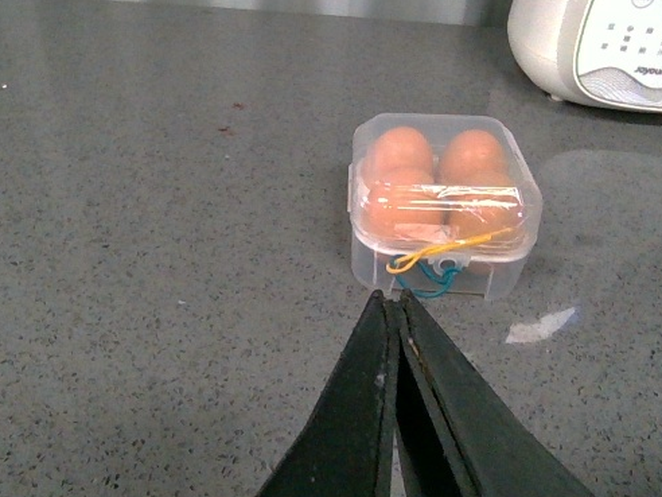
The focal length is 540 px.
Operator: Tell me how wide the egg located at (472, 151) is. In centimetres, please. Answer in JSON.
Robot: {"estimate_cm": 3.9}
Operator: camera to the egg located at (472, 151) distance pls
In centimetres, please. Answer in JSON.
Robot: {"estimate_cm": 31.5}
Operator: What's the depth of the box in this frame, in centimetres? Answer in JSON.
Robot: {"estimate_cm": 28.5}
